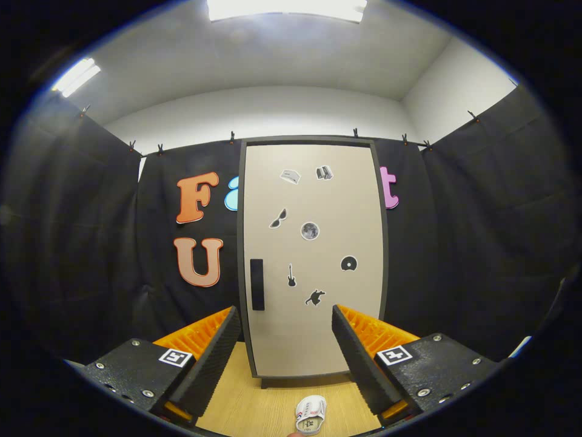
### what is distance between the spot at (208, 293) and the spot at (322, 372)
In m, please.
Just about 0.716 m.

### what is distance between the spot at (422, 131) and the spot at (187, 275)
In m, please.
Just about 2.367 m.

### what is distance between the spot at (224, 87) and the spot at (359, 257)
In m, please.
Just about 2.265 m.

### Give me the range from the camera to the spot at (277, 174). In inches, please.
19.0 in from the camera.

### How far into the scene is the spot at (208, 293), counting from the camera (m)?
About 0.889 m from the camera.

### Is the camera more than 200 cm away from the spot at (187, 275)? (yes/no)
No.

